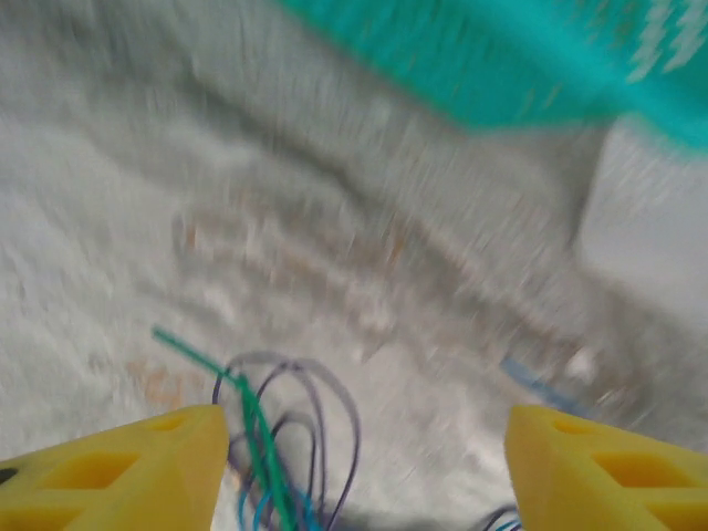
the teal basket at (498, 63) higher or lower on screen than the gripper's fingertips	higher
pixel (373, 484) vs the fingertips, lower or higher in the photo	lower
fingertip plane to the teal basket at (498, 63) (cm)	9.3
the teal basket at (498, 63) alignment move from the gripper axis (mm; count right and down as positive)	+45, -71
